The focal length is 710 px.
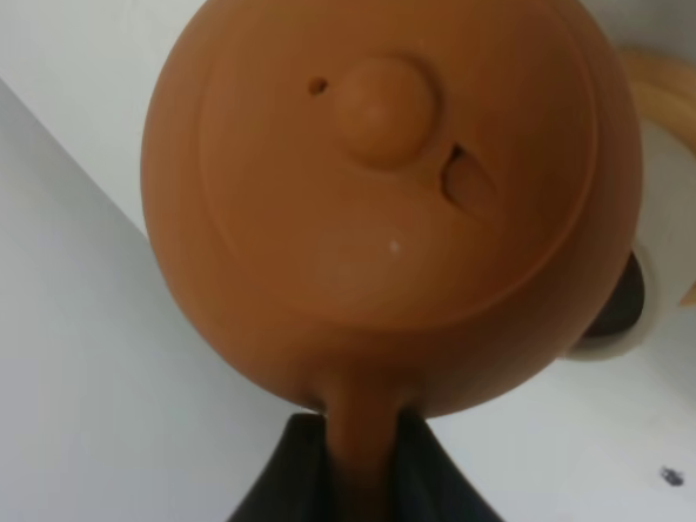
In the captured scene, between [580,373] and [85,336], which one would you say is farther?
[85,336]

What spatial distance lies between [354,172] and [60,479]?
495 millimetres

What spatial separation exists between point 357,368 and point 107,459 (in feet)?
1.58

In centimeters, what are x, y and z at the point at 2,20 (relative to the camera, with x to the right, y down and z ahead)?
(-28.4, -19.8, 58.9)

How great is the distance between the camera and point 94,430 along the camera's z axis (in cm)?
53.3

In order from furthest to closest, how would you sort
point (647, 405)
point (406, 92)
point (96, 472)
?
point (96, 472), point (647, 405), point (406, 92)

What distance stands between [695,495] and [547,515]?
0.339 feet

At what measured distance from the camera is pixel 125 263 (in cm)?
58.6

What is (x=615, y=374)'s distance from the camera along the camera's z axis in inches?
10.68

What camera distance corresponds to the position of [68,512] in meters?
0.51

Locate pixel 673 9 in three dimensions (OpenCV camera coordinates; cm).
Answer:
(8.2, -6.4, 18.4)

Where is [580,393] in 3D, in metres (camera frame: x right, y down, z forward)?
(0.094, 0.053, 0.293)

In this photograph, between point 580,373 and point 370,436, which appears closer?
point 370,436

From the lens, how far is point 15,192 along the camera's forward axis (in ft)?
1.89

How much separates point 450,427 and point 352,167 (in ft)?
1.04

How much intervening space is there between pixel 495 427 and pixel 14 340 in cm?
36.9

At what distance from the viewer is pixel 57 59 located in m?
0.55

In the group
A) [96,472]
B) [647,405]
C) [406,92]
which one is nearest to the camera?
[406,92]

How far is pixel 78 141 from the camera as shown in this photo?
1.951ft

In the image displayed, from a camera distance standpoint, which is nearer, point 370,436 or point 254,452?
point 370,436

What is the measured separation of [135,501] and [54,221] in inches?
8.98

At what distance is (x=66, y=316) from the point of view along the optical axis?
21.82 inches

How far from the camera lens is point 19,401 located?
523 mm
